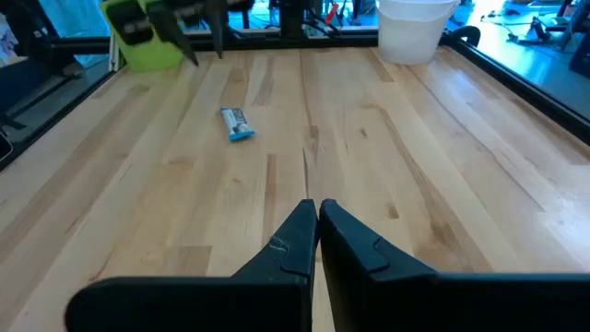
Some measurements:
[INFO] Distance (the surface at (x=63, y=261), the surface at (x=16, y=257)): 4.5cm
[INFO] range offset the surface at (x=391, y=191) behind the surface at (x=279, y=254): 26.0cm
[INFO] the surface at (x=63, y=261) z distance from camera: 26.2cm
